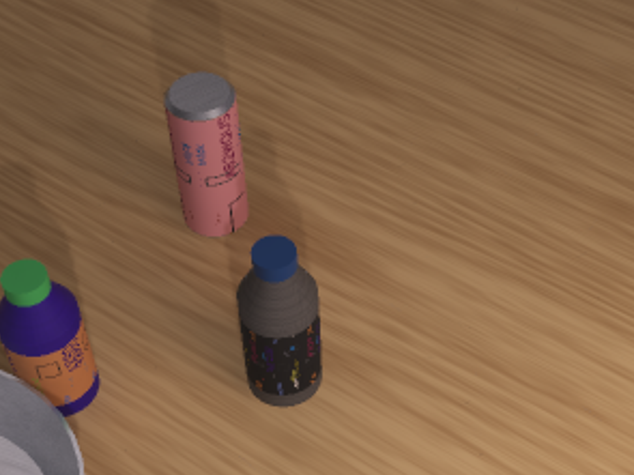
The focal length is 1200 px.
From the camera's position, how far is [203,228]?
3.183ft

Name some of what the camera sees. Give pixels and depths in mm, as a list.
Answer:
- can [207,153]: 907 mm
- bottle [280,325]: 797 mm

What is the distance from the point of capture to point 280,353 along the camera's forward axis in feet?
2.687

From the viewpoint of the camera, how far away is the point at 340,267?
95.5 cm

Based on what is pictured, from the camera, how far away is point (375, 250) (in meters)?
0.967
